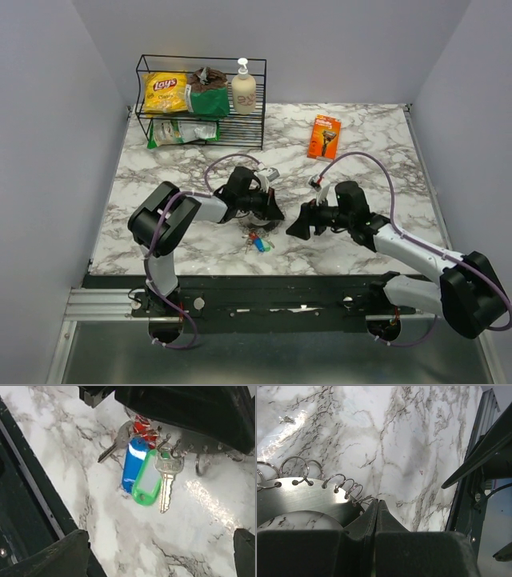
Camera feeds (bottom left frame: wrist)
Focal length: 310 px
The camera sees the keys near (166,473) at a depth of 26 centimetres.
